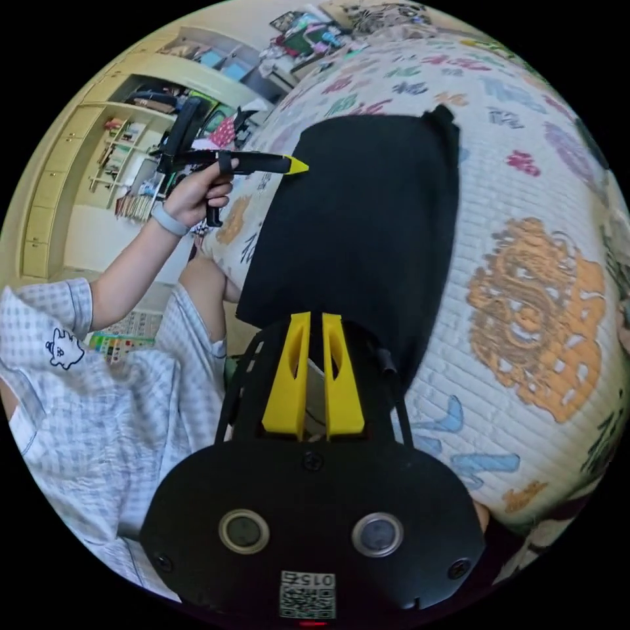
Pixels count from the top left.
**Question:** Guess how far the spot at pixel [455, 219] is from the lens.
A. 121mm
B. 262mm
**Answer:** A

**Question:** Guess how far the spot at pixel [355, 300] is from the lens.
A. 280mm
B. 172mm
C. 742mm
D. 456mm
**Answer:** B

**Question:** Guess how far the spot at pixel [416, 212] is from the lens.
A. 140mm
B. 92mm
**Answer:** A

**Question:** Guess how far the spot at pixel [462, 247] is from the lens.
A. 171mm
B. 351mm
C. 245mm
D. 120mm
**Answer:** D

